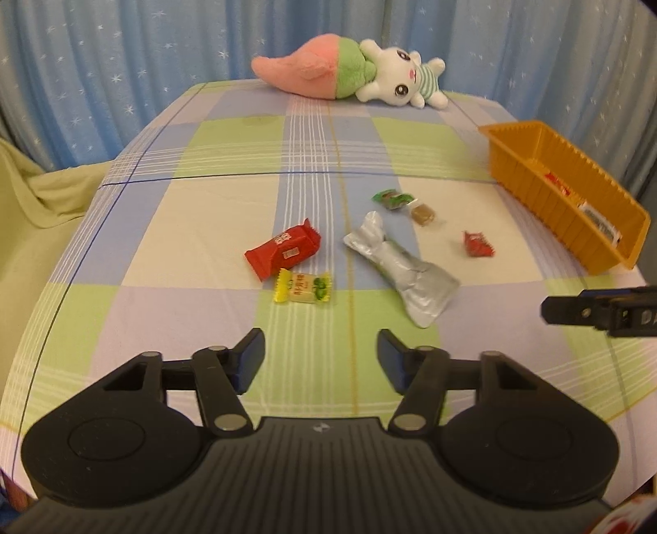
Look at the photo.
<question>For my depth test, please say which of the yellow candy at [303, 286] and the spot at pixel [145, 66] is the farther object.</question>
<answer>the spot at pixel [145, 66]</answer>
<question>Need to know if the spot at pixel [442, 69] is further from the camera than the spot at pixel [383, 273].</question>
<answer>yes</answer>
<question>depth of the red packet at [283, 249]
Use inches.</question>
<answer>around 10.1 inches</answer>
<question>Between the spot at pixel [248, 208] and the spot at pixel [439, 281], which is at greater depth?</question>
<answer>the spot at pixel [248, 208]</answer>
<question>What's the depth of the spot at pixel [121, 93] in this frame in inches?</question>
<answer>around 26.0 inches</answer>
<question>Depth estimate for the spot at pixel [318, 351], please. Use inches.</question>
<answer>around 8.9 inches</answer>
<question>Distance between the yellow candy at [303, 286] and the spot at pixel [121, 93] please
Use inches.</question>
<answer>around 34.2 inches</answer>
